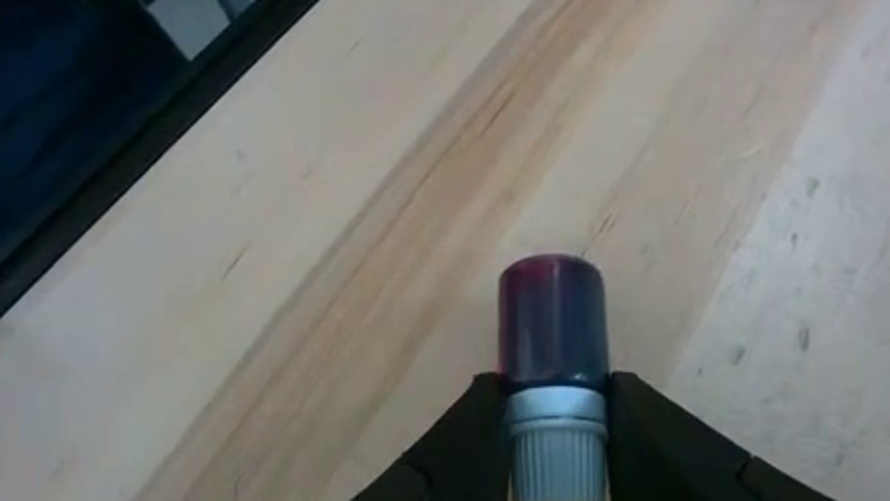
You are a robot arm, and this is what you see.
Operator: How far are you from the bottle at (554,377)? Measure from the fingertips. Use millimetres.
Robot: 11 mm.
